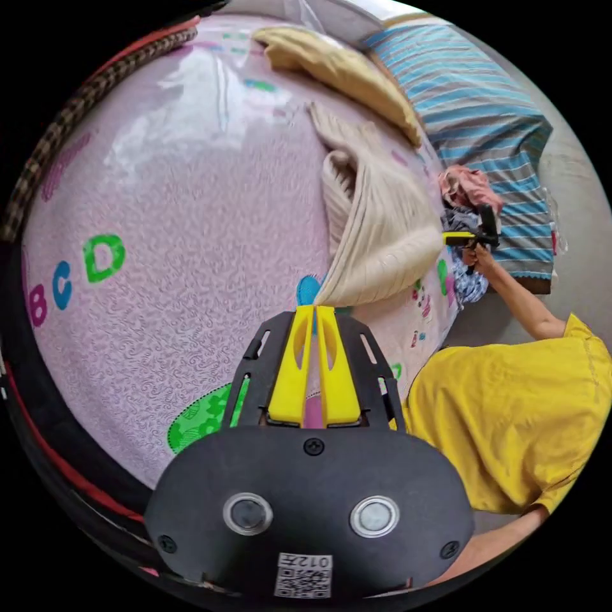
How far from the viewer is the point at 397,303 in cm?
33.3

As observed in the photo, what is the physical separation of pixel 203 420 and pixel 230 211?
0.215 meters

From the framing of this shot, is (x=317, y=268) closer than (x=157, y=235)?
No

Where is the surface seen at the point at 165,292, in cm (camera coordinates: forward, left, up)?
(12.9, 12.7, 1.6)

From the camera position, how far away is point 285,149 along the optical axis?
0.603 ft

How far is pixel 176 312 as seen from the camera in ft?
0.445

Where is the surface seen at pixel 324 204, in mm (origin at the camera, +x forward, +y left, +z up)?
(223, -22, 146)

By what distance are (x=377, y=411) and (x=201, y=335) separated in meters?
0.156

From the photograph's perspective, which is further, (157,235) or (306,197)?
(306,197)

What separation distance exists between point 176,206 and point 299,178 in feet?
0.506

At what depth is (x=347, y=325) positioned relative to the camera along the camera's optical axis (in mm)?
106

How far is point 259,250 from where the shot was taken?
0.177 m

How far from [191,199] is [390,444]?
22.6 cm

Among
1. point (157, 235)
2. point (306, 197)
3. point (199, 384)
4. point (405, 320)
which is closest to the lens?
point (157, 235)

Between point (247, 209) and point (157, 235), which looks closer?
point (157, 235)

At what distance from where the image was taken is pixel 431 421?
276mm

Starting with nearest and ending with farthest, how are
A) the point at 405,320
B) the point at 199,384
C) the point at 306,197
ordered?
the point at 199,384 → the point at 306,197 → the point at 405,320

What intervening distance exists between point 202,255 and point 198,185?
7.7 cm

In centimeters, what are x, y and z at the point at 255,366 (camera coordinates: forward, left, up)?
(8.0, 2.5, -2.6)

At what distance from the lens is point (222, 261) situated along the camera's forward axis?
0.158 m

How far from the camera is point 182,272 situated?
0.138 meters

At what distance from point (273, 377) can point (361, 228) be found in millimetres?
187

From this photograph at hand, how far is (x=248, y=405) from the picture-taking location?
0.208 ft
